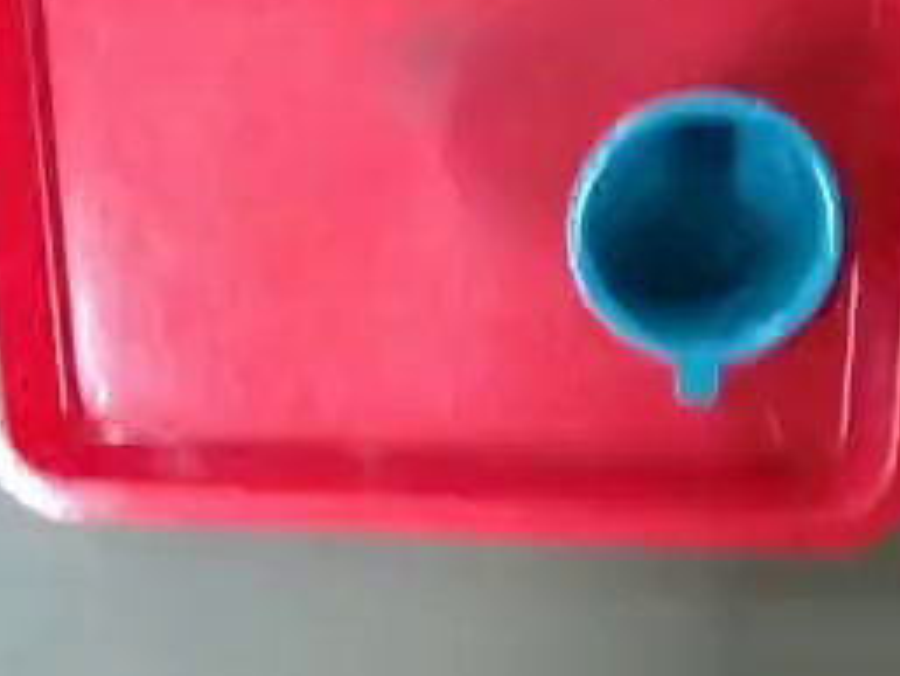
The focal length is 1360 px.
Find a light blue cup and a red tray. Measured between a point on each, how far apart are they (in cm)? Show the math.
Light blue cup: at (702, 232), depth ≈ 44.5 cm
Red tray: at (292, 106), depth ≈ 46.5 cm
Offset across the image ≈ 14.3 cm
Depth offset = 46.5 − 44.5 = 2.0 cm
Straight-line distance = √(offset across the image² + depth offset²) = √(14.3² + 2.0²) = 14.4 cm
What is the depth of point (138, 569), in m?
0.532
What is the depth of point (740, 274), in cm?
44.4
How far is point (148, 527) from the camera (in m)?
0.525
